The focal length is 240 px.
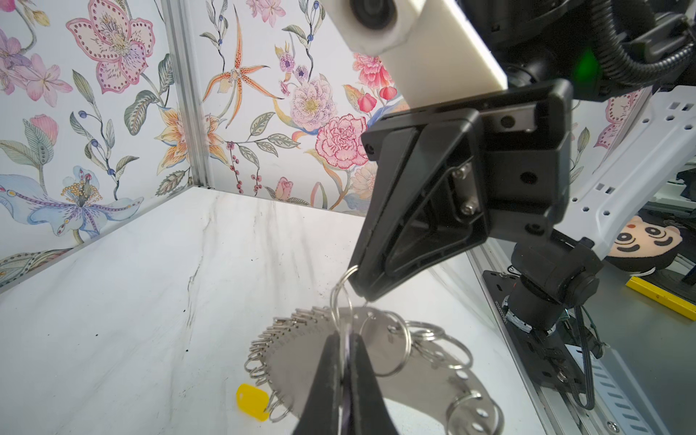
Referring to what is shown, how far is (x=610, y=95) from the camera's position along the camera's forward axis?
15.8cm

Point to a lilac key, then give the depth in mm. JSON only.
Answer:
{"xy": [349, 341], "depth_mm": 89}

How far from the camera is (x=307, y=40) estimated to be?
0.550 meters

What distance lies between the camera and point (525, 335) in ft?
1.172

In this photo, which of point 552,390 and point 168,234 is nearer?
point 552,390

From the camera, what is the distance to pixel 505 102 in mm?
110

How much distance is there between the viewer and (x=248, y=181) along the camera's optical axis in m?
0.723

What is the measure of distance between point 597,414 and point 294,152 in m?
0.683

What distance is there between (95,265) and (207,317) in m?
0.228

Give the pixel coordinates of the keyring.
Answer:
(408, 345)

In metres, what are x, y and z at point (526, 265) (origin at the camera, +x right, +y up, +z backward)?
(0.252, -0.070, -0.337)

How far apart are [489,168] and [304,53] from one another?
0.569m

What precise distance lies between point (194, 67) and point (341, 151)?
1.360ft

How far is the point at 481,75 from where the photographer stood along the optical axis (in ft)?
0.358

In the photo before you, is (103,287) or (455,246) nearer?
(455,246)

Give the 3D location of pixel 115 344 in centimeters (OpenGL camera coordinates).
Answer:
(-27.4, -15.0, -29.3)

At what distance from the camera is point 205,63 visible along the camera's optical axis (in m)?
0.606

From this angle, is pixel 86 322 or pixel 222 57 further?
pixel 222 57

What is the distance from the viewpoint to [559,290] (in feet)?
1.008
